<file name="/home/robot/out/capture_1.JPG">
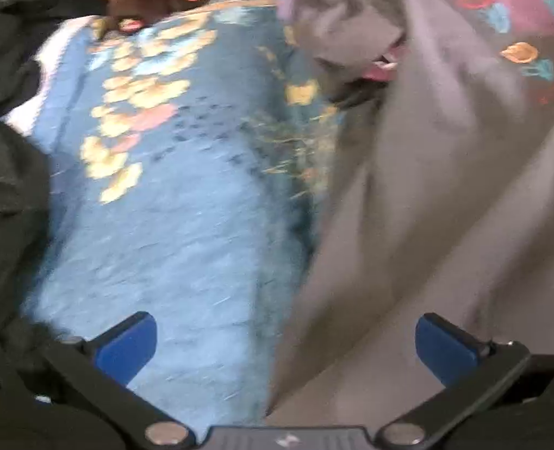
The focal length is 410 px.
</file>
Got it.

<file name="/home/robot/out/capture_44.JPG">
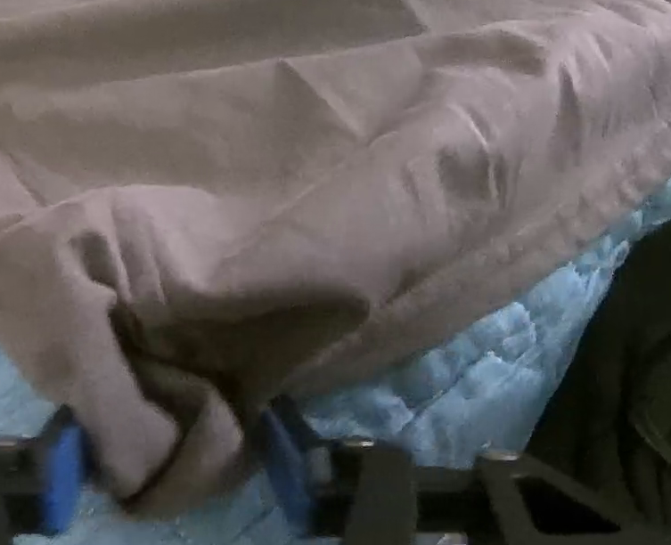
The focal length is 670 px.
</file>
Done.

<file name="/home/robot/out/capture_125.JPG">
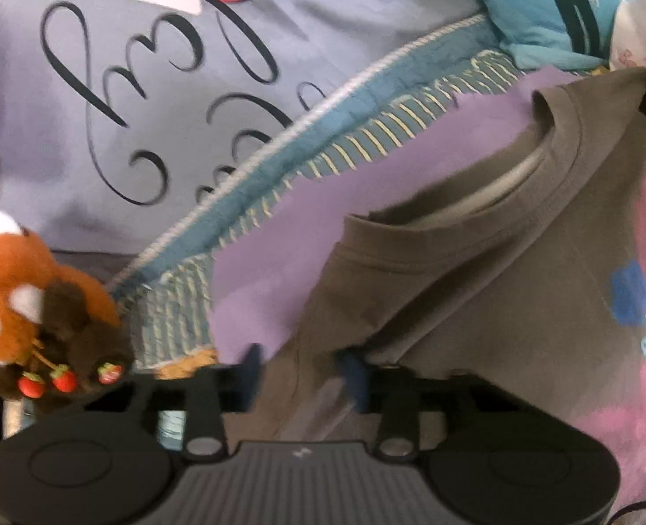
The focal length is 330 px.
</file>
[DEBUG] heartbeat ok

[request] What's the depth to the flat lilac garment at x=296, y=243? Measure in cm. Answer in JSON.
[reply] {"estimate_cm": 23}
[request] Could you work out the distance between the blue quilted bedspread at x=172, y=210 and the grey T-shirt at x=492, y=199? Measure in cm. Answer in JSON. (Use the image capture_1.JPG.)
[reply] {"estimate_cm": 23}
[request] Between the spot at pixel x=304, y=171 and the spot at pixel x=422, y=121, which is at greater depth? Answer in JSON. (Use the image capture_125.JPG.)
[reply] {"estimate": "spot at pixel x=304, y=171"}
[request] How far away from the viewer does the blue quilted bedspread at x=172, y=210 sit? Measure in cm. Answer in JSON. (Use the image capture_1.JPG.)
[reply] {"estimate_cm": 32}
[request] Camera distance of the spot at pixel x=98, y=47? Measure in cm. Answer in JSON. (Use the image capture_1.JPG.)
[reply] {"estimate_cm": 56}
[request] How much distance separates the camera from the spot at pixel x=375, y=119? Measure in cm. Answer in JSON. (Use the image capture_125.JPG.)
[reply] {"estimate_cm": 30}
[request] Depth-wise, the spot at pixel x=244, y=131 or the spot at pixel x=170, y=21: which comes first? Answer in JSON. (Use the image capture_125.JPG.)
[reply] {"estimate": "spot at pixel x=170, y=21"}
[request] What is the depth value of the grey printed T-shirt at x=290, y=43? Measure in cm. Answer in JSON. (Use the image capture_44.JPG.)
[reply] {"estimate_cm": 21}
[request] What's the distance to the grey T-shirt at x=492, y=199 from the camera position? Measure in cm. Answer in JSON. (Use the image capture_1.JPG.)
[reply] {"estimate_cm": 21}
